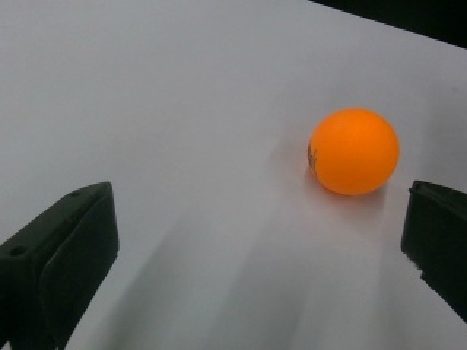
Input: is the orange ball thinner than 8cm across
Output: yes
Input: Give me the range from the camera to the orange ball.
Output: about 13.2cm
